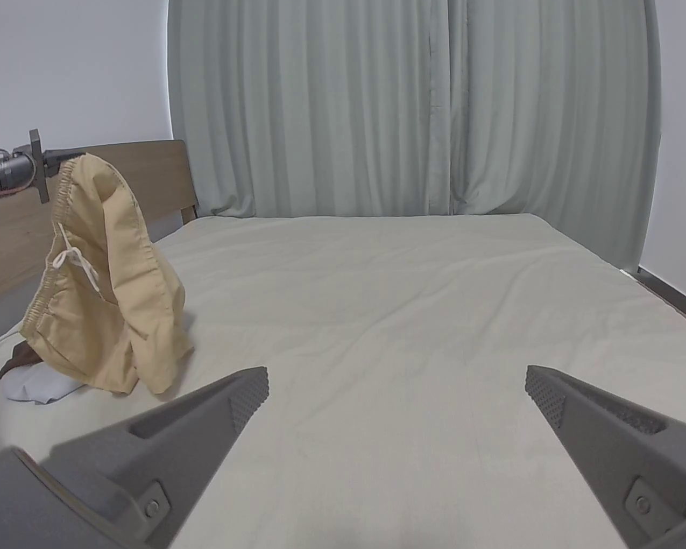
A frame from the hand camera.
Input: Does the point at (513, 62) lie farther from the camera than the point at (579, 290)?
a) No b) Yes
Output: b
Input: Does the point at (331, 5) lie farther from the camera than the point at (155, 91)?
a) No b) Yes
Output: a
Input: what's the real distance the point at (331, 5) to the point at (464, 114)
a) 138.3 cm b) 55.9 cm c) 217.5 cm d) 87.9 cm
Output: d
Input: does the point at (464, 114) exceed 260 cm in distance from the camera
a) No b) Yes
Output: a
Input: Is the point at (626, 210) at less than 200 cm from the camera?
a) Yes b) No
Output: a
